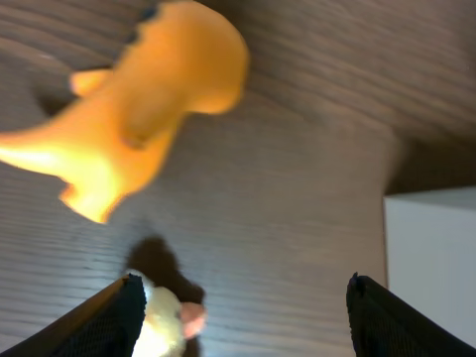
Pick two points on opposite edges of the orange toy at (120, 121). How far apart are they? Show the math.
Physical size ≈ 12.9 cm
Endpoints: (43, 173), (242, 40)
Size in pixels = √((242 − 43)² + (173 − 40)²) = 239 px
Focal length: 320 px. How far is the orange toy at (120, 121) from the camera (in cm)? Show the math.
Depth = focal length × physical size ÷ size in pixels = 320 × 12.9 ÷ 239 = 17.3 cm
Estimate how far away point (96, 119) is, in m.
0.162
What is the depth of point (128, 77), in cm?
16.8
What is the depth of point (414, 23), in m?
0.272
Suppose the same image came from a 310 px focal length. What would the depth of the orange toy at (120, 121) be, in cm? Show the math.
Depth = focal length × physical size ÷ size in pixels = 310 × 12.9 ÷ 239 = 16.7 cm
